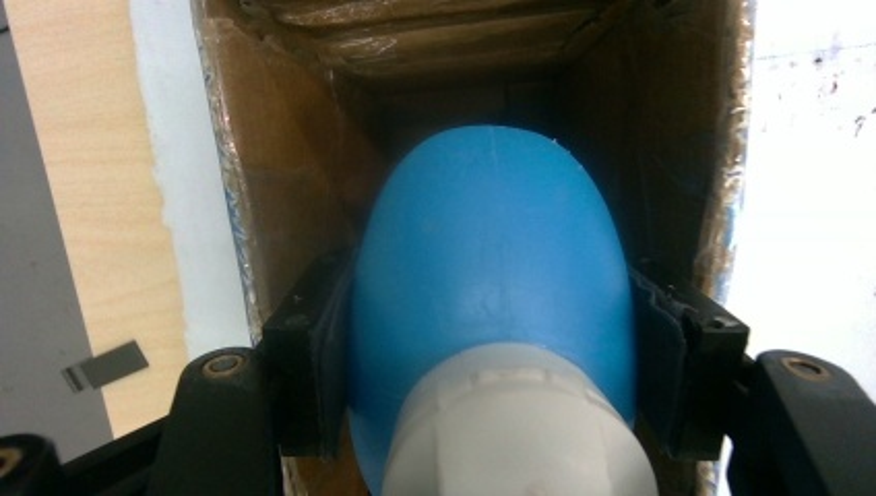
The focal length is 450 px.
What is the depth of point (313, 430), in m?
0.075
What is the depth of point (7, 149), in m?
0.533
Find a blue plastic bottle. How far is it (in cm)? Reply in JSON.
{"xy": [490, 265], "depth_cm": 7.6}
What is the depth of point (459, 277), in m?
0.075
